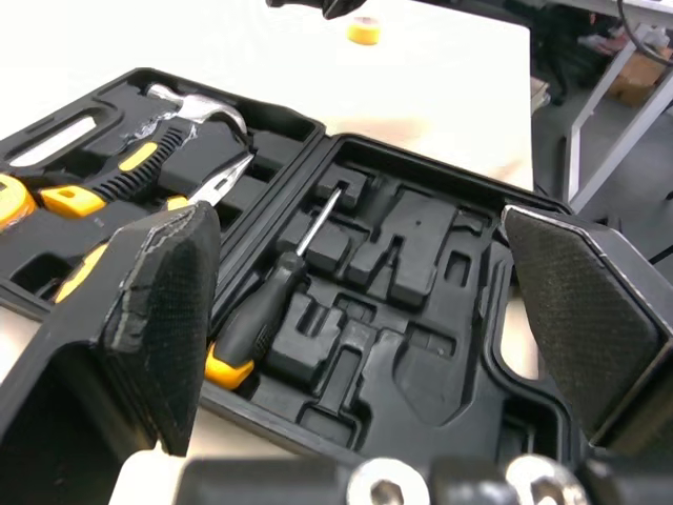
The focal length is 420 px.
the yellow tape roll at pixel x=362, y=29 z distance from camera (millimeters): 554
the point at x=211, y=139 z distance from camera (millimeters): 316
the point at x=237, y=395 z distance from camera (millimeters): 194
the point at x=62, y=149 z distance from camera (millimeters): 284
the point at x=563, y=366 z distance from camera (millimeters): 77
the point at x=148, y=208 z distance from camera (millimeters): 277
